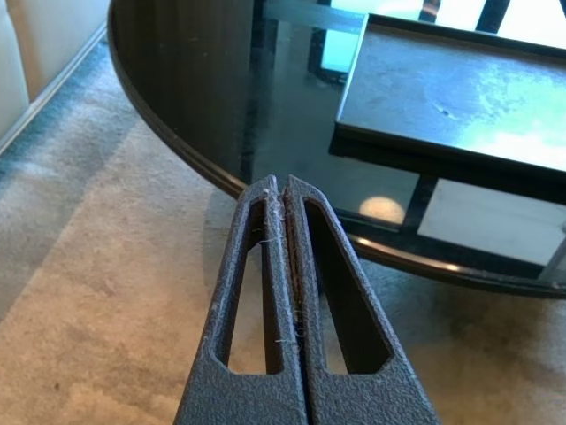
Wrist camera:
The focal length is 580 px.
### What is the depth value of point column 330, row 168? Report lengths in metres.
About 0.558m

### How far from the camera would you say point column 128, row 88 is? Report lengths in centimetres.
About 61.8cm

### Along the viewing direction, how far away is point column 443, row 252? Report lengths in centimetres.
About 49.9cm

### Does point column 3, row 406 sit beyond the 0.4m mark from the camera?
Yep

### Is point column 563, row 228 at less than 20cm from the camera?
Nope

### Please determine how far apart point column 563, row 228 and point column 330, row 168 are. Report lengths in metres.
About 0.212m

